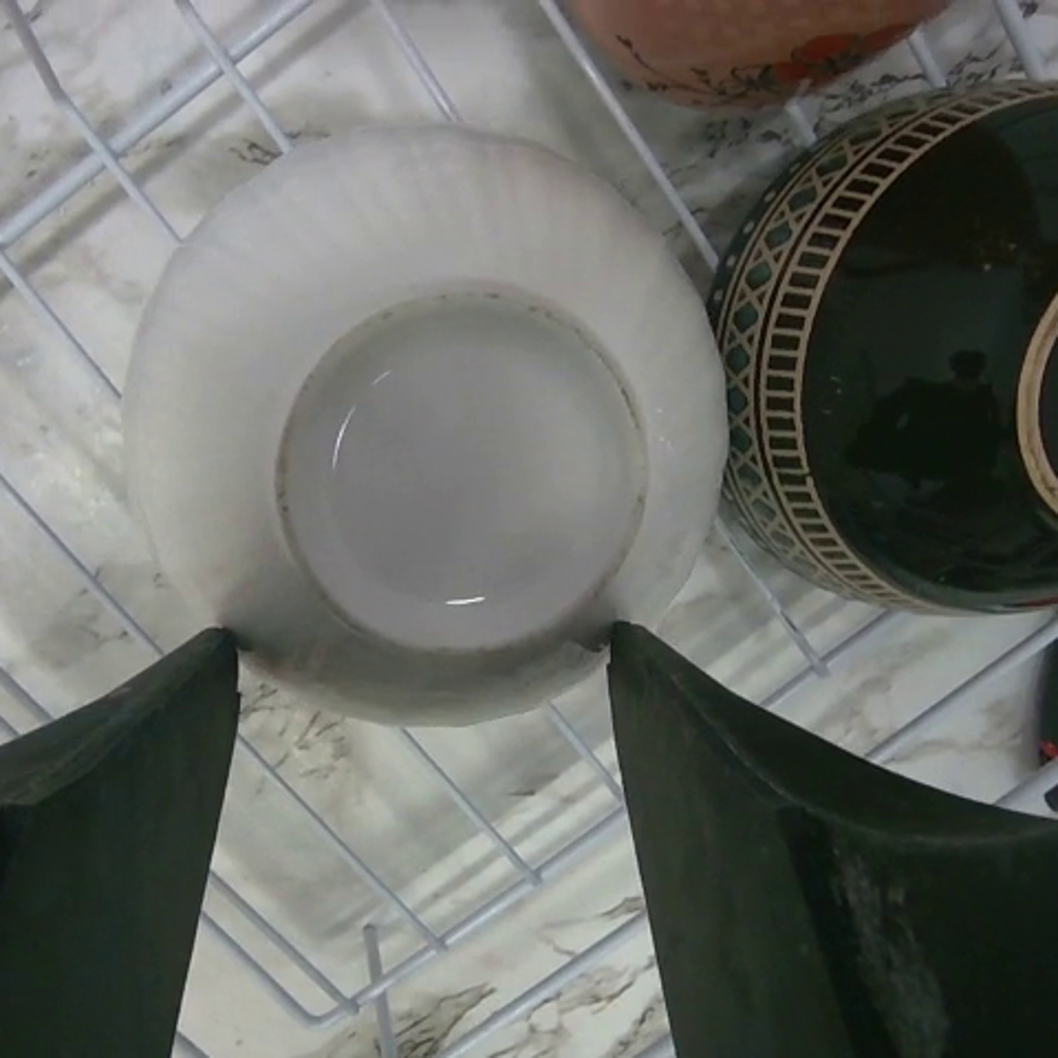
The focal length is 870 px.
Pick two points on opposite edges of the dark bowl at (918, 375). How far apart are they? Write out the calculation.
Actual size ~ 9.6 cm
Edges: (933, 95), (933, 611)
Apparent size = 611 - 95 = 516 px
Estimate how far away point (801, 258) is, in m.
0.158
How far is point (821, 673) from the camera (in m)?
0.221
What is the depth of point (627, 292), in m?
0.140
